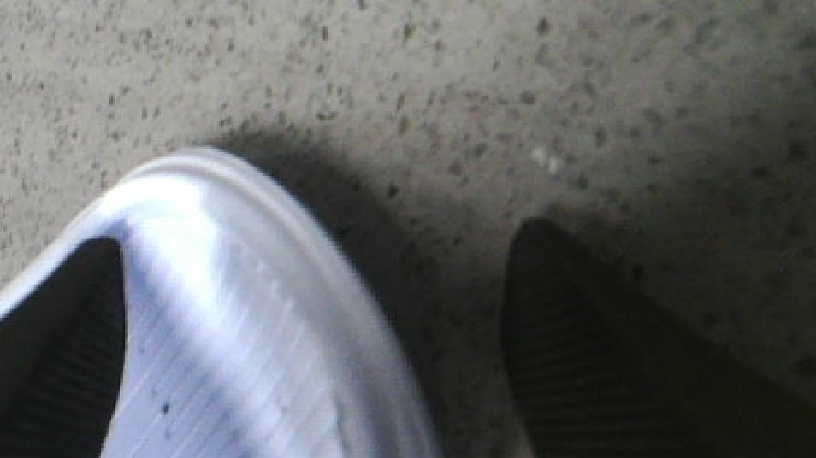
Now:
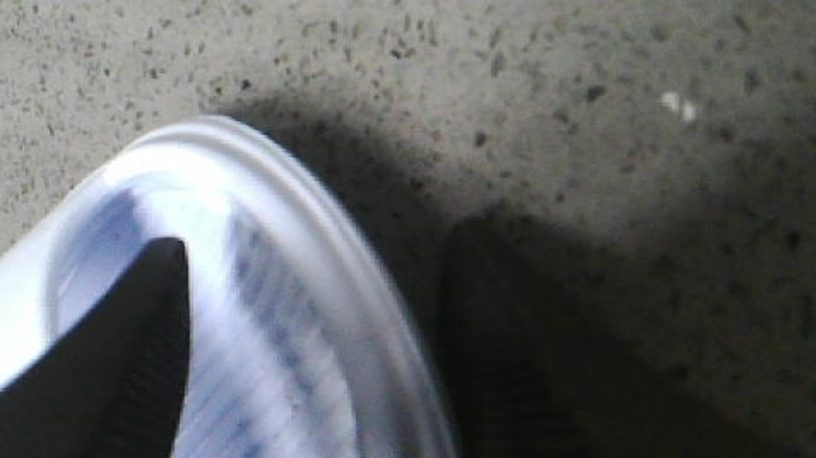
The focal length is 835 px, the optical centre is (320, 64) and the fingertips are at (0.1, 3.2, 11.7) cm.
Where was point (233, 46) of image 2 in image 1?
[184, 111]
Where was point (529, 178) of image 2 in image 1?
[432, 224]
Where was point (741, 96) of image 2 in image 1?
[592, 151]
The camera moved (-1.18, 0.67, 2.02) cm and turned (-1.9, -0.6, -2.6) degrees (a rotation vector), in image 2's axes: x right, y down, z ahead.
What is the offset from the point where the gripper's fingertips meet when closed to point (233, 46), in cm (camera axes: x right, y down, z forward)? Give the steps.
Match in image 1: (184, 111)
Lens distortion: small
Corrected for the turn = (184, 111) rotated by (1.9, 0.6, 2.6) degrees = (192, 77)
Disparity in x = 192 - 233 = -41 px
Pixels from centre = 192 - 320 = -128 px
Depth = (focal length * move right - pixels from centre * move ahead) / disparity = (835 * (-1.18) - (-128) * 2.02) / (-41) = (-985.3 - (-258.56)) / (-41) = -726.74 / (-41) = 17.7 cm
Right of the camera = (x - centre x) * depth / focal length = (233 - 320) * 17.7 / 835 = -1.8 cm
Down from the camera = (y - centre y) * depth / focal length = (46 - 64) * 17.7 / 835 = -0.4 cm
From the fingertips = (right, down, depth) - fingertips = (-1.8, -0.4, 17.7) - (0.1, 3.2, 11.7) = (-1.9, -3.6, 6.0) cm
Between the fingers? no
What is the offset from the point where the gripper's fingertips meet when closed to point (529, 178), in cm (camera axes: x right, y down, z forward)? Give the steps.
Match in image 1: (432, 224)
Lens distortion: small
Corrected for the turn = (432, 224) rotated by (1.9, 0.6, 2.6) degrees = (434, 201)
Disparity in x = 434 - 529 = -95 px
Pixels from centre = 434 - 320 = 114 px
Depth = (focal length * move right - pixels from centre * move ahead) / disparity = (835 * (-1.18) - 114 * 2.02) / (-95) = (-985.3 - 230.28) / (-95) = -1215.58 / (-95) = 12.8 cm
Right of the camera = (x - centre x) * depth / focal length = (529 - 320) * 12.8 / 835 = 3.2 cm
Down from the camera = (y - centre y) * depth / focal length = (178 - 64) * 12.8 / 835 = 1.7 cm
From the fingertips = (right, down, depth) - fingertips = (3.2, 1.7, 12.8) - (0.1, 3.2, 11.7) = (3.1, -1.5, 1.1) cm
Between the fingers? maybe
